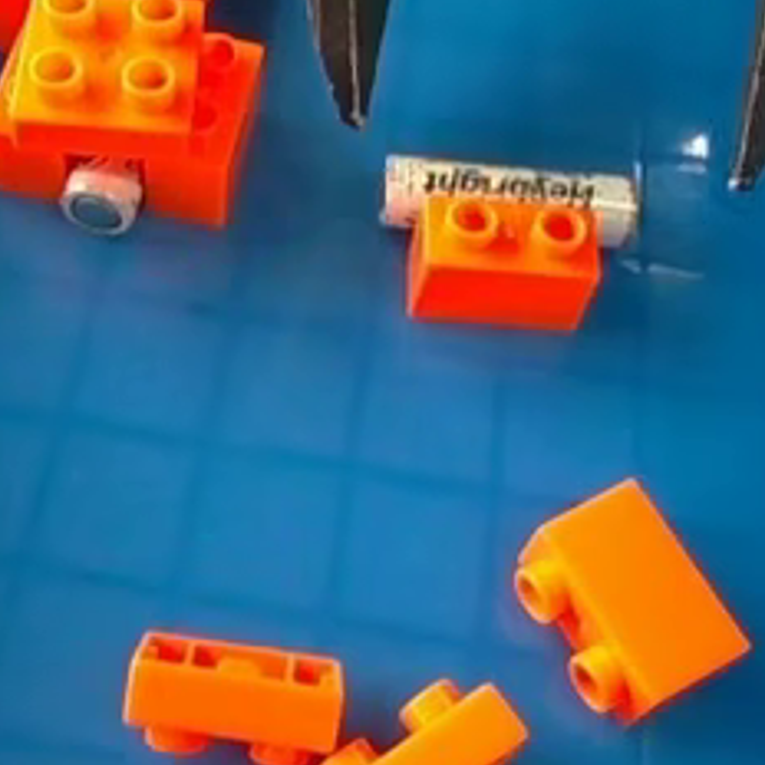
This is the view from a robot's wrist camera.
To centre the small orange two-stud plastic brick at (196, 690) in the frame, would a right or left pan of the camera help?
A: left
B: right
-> A
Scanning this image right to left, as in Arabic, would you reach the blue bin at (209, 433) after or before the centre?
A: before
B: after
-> B
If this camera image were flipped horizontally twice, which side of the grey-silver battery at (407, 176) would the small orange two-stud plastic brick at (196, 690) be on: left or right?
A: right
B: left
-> B
